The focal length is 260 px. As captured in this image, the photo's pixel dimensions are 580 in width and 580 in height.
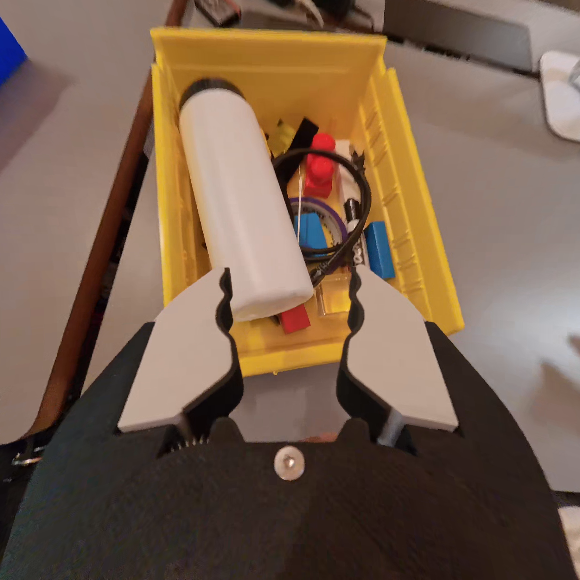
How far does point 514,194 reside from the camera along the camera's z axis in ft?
1.146

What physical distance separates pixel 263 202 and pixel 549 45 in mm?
614

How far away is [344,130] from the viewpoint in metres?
0.315

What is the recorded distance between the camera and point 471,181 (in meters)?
0.346

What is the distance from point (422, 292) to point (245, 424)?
0.690 feet

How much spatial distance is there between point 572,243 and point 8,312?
0.664 m

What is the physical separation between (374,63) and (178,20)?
29.4cm

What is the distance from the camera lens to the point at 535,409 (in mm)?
292

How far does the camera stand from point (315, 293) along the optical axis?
0.915 ft

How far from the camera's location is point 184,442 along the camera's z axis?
0.065 metres

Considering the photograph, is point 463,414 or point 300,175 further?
point 300,175

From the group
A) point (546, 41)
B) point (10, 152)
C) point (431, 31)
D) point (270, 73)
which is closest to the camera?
point (270, 73)

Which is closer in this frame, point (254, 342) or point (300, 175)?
point (254, 342)

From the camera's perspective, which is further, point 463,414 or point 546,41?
point 546,41

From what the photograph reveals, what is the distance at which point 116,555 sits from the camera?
0.040 metres

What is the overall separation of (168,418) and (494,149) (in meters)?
0.498

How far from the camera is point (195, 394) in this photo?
67mm

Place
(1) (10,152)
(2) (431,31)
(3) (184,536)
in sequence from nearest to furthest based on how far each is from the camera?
1. (3) (184,536)
2. (1) (10,152)
3. (2) (431,31)

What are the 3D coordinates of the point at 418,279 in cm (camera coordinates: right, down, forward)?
(11.4, -1.0, 22.4)

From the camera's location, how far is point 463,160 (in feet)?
1.152

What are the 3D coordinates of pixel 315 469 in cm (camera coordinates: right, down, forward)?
(0.5, 3.4, 4.9)

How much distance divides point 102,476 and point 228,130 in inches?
8.61

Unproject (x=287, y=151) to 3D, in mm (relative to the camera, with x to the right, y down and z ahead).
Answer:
(-3, -148, 272)
